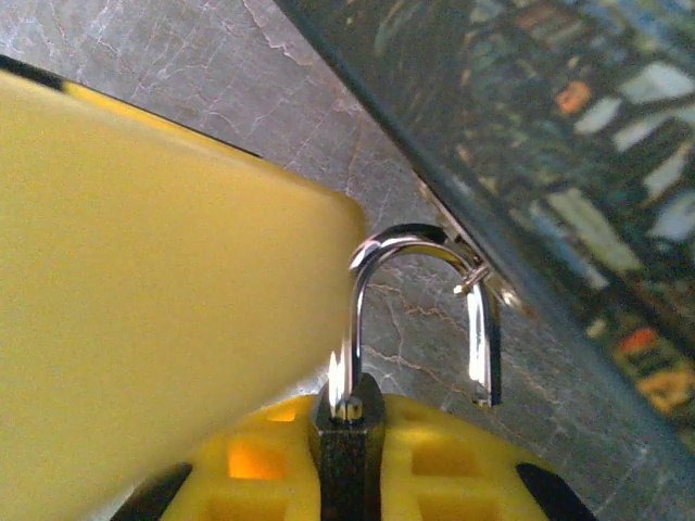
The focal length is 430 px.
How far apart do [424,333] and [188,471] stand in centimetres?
6.7

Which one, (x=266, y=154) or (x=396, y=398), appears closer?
(x=396, y=398)

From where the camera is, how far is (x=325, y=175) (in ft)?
0.437

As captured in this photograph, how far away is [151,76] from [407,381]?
161 millimetres

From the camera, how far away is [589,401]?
0.095 m

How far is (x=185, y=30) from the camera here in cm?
17.3

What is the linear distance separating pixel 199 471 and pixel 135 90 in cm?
17.1

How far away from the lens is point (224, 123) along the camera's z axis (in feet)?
0.509

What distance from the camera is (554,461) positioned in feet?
0.313

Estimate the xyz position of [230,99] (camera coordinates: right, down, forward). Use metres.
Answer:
(-0.045, -0.058, 0.156)

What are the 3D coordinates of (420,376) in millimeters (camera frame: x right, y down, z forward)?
(18, 31, 111)

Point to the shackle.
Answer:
[350,338]

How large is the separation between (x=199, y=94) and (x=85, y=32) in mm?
93

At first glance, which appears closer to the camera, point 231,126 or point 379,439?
point 379,439

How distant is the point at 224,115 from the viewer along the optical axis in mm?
156

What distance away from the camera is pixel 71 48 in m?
0.206

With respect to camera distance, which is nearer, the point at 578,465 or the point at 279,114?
the point at 578,465

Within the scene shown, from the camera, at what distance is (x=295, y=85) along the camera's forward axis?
0.474 ft
